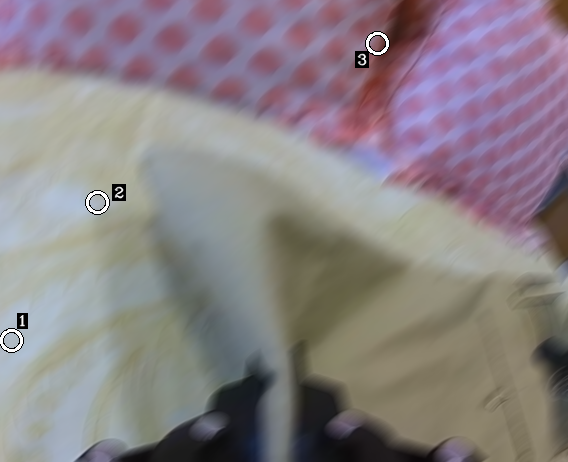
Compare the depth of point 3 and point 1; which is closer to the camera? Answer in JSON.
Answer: {"estimate": "point 1"}
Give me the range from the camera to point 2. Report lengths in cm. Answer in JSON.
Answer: {"estimate_cm": 17.4}
